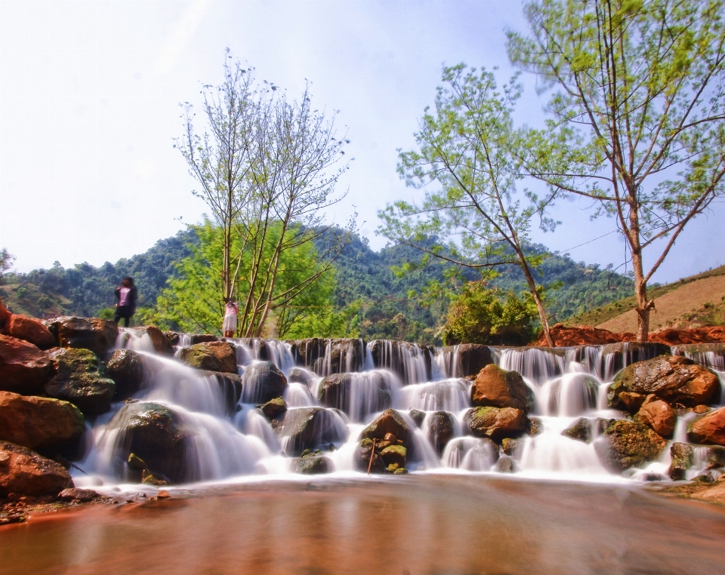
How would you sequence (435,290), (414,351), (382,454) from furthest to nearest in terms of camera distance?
(435,290) > (414,351) > (382,454)

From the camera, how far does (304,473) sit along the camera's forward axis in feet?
29.5

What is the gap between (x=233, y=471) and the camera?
877cm

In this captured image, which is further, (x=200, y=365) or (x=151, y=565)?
(x=200, y=365)

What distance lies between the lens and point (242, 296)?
25.7m

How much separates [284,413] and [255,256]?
42.4 ft

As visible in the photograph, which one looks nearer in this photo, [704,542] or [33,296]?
[704,542]

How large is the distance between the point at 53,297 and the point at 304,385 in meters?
50.6

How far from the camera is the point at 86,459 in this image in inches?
299

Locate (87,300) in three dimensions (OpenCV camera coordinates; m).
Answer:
(-32.92, 1.58, 58.69)

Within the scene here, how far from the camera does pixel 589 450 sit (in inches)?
392

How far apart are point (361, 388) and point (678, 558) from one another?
784 centimetres

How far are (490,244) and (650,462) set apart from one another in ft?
34.4

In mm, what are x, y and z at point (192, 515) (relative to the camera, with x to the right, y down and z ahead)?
(-2070, 2768, 5965)

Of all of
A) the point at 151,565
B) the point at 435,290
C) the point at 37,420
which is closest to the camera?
the point at 151,565

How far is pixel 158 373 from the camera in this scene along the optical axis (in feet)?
33.3

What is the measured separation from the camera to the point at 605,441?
32.4ft

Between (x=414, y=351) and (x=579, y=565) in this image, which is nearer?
(x=579, y=565)

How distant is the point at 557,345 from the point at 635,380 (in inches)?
291

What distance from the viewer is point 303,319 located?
27375 millimetres

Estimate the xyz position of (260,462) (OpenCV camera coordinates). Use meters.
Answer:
(-1.90, 3.28, 9.17)

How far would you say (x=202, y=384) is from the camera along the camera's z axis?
1036 cm

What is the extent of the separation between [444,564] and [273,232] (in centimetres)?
2352
